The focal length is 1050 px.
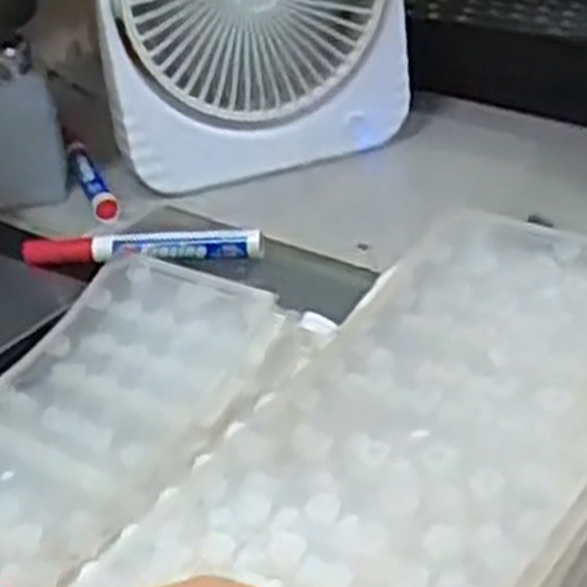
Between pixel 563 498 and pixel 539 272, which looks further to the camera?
pixel 539 272

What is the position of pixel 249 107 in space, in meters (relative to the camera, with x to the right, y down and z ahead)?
(-0.030, -0.125, 0.725)

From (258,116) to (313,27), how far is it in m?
0.065

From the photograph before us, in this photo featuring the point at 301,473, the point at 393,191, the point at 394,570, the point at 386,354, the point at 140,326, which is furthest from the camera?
the point at 393,191

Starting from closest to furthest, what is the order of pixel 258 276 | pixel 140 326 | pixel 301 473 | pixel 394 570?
pixel 394 570, pixel 301 473, pixel 140 326, pixel 258 276

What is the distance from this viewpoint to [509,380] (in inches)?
14.72

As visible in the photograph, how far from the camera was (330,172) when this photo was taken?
2.329 feet

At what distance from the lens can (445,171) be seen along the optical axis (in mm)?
715

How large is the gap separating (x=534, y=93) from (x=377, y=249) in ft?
0.708

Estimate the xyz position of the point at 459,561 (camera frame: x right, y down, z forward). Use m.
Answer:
(0.047, 0.076, 0.294)

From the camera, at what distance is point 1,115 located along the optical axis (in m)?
0.679

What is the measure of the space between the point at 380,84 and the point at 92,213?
209 mm

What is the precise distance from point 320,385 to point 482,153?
1.307 feet

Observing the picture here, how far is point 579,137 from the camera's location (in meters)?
0.746

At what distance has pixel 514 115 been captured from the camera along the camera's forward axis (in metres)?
0.775

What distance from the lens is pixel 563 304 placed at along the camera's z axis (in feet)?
1.328

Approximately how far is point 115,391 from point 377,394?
0.113 metres

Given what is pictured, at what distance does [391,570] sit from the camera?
295mm

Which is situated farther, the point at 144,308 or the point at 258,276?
the point at 258,276

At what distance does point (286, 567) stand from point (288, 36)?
0.453 m

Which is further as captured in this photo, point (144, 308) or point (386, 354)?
point (144, 308)

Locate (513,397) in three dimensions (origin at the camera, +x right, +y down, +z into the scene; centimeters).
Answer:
(7.6, 3.6, 36.4)

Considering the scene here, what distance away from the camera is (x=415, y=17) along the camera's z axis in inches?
31.62
